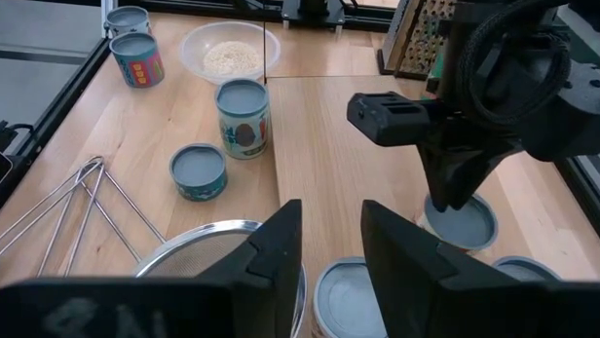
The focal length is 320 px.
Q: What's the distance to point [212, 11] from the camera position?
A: around 64.1 centimeters
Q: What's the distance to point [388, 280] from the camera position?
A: around 8.2 centimeters
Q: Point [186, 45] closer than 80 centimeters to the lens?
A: yes
